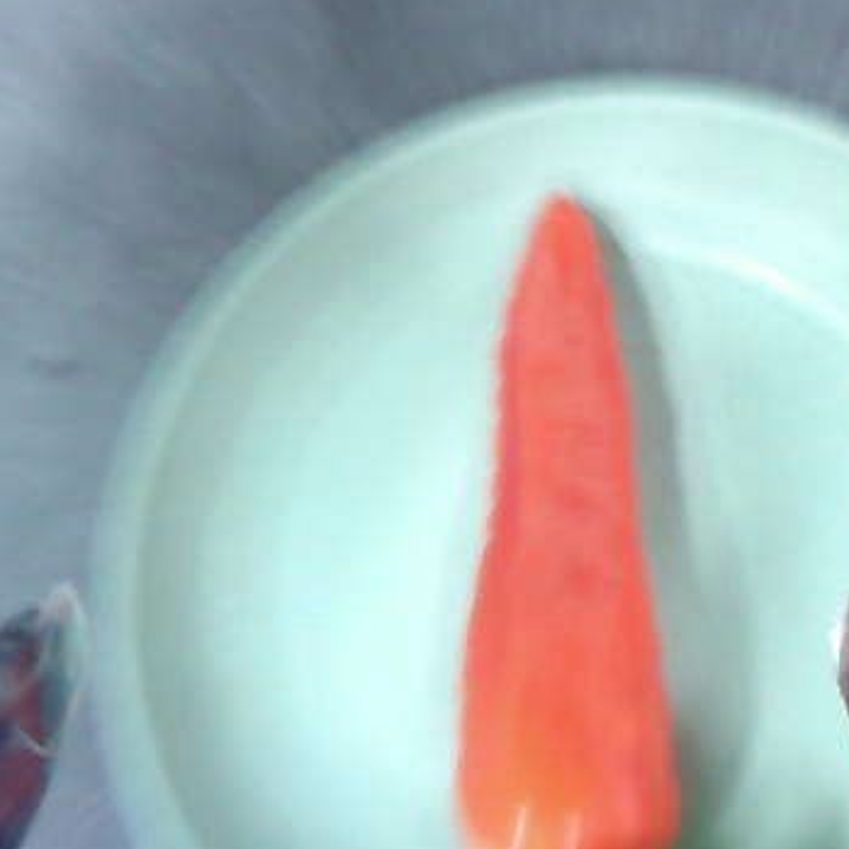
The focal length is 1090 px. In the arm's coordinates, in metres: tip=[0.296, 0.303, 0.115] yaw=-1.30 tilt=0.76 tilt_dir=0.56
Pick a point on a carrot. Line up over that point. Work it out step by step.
Carrot: pixel (570, 565)
Spot straight below the gripper: (551, 681)
Gap right in the picture ≈ 0.003 m
Gap up in the picture ≈ 0.020 m
Picture right, in the arm's axes = (cos(yaw), sin(yaw)) = (cos(-1.30), sin(-1.30)) = (0.267, -0.964)
Picture up, in the arm's axes = (-sin(yaw), cos(yaw)) = (0.964, 0.267)
Move = gap right · picture right + gap up · picture up = 0.003 · (0.267, -0.964) + 0.020 · (0.964, 0.267) = (0.020, 0.002) m
New position = tip + move = (0.296, 0.303) + (0.020, 0.002) = (0.316, 0.305) m
Length of the move = √(0.020² + 0.002²) = 0.02010 m
Already lined up (within 0.02 m)? 0.02010 ≥ 0.02, so no
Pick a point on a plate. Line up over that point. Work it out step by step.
Plate: pixel (300, 541)
Spot straight below the gripper: (551, 681)
Gap right in the picture ≈ -0.064 m
Gap up in the picture ≈ 0.035 m
Picture right, in the arm's axes = (cos(yaw), sin(yaw)) = (cos(-1.30), sin(-1.30)) = (0.267, -0.964)
Picture up, in the arm's axes = (-sin(yaw), cos(yaw)) = (0.964, 0.267)
Move = gap right · picture right + gap up · picture up = -0.064 · (0.267, -0.964) + 0.035 · (0.964, 0.267) = (0.017, 0.071) m
New position = tip + move = (0.296, 0.303) + (0.017, 0.071) = (0.313, 0.374) m
Length of the move = √(0.017² + 0.071²) = 0.073 m
Already lined up (within 0.02 m)? 0.073 ≥ 0.02, so no
